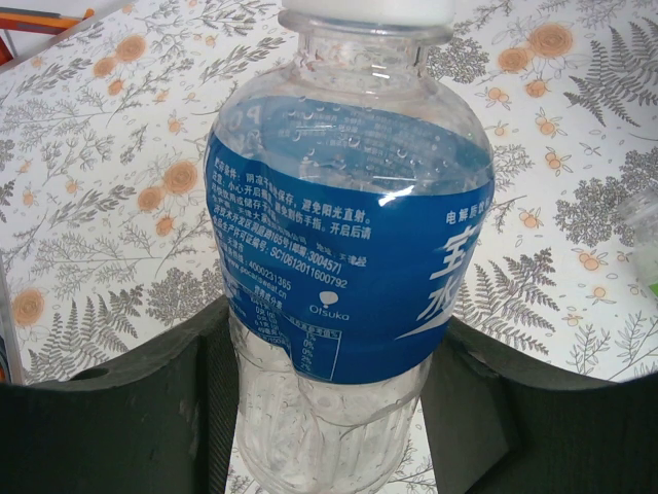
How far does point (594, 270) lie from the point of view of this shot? 13.4 in.
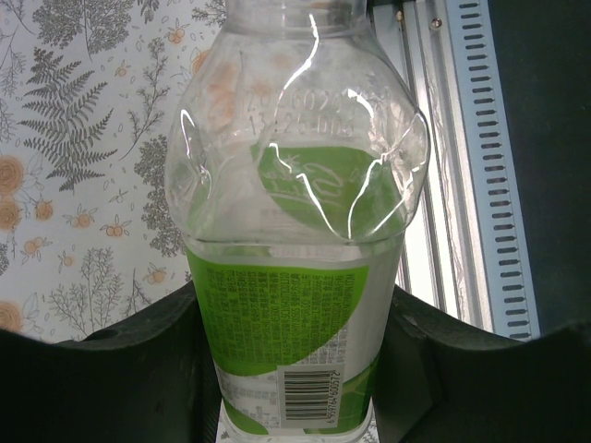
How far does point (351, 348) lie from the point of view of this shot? 3.5 in.
